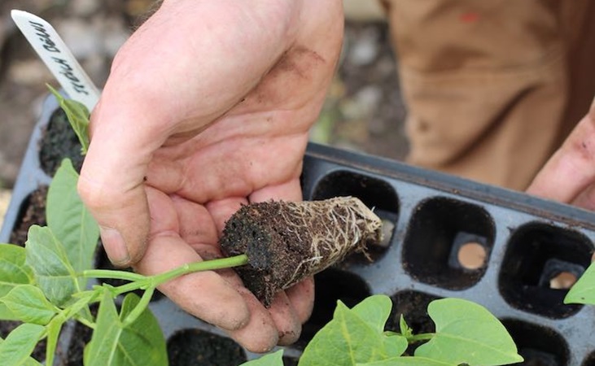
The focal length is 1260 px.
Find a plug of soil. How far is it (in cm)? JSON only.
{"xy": [296, 239], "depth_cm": 45.0}
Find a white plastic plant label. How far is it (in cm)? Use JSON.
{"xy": [57, 58], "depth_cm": 46.2}
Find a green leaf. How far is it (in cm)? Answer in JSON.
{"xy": [72, 219], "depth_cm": 45.3}
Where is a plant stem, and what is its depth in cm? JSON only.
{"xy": [182, 271], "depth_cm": 42.1}
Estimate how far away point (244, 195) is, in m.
0.494
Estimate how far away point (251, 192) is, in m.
0.495
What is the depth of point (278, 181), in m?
0.492
